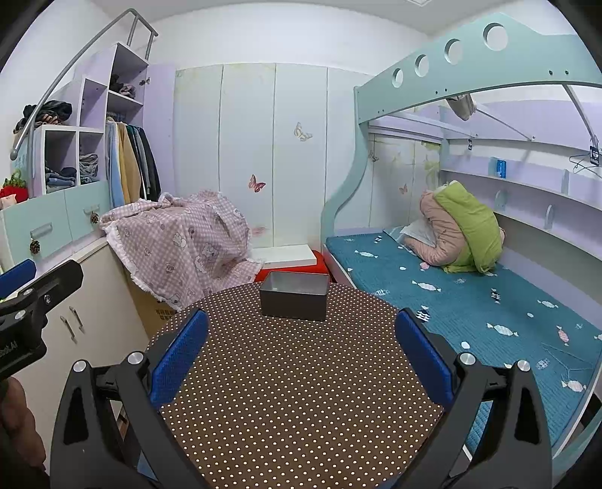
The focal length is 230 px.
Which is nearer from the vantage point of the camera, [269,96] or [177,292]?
[177,292]

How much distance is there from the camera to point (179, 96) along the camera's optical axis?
1.299m

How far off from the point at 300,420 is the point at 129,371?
0.290 m

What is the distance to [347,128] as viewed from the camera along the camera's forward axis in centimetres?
161.0

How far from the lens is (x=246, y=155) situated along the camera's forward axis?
5.152ft

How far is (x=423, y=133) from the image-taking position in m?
1.650

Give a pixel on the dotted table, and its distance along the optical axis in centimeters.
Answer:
(301, 395), 29.9 centimeters

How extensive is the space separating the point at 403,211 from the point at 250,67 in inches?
68.51

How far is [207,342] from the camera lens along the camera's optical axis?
408mm

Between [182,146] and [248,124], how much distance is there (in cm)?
51.9

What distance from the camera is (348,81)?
1.476 m

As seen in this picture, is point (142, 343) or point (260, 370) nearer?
point (260, 370)

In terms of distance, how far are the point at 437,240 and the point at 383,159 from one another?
821 mm

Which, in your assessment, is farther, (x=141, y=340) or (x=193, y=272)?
(x=141, y=340)

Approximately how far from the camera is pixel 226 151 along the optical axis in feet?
5.032

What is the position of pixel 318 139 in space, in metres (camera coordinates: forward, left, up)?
(1.613, -0.132, 0.788)

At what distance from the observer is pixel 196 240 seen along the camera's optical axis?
102.9cm

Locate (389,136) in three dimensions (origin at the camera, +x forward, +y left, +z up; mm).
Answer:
(1664, -733, 894)
